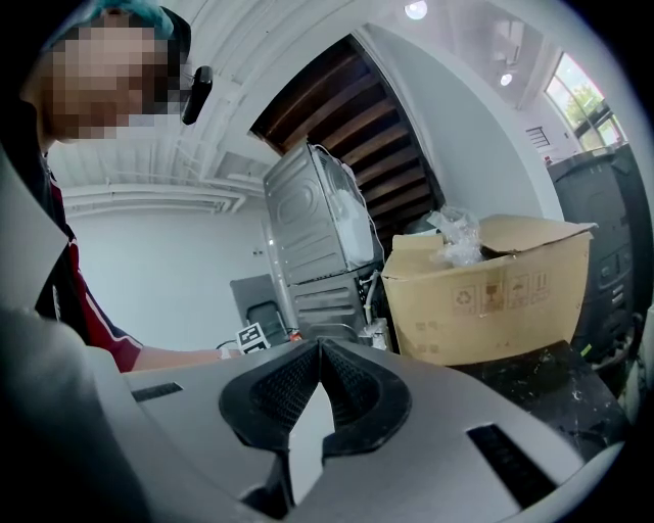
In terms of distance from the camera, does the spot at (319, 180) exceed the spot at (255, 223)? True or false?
False.
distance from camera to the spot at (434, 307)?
Around 31 cm.
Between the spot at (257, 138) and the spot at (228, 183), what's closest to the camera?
The spot at (257, 138).
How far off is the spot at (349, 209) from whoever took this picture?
Around 85 cm.
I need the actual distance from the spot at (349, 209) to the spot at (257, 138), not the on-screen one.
Around 135 cm.
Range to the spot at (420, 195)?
Around 169 cm.
